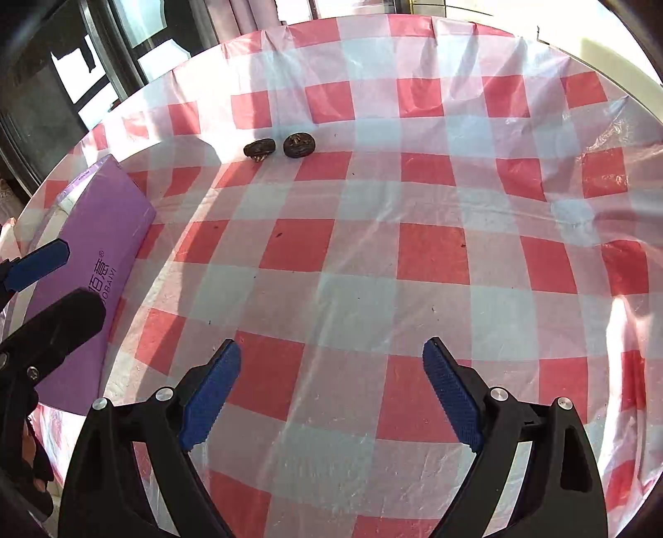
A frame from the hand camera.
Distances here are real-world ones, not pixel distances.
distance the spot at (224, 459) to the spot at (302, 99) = 37 centimetres
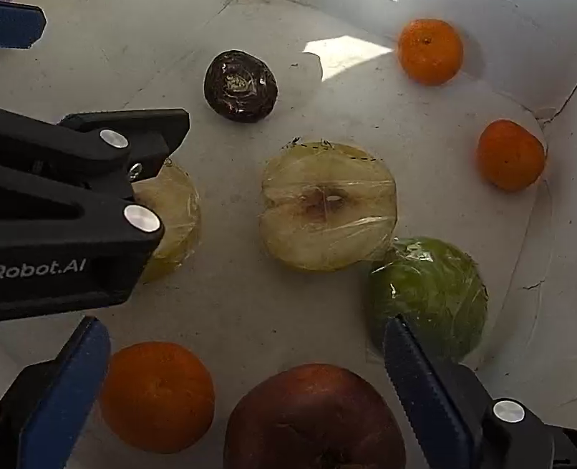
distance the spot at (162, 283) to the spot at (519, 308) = 17 centimetres
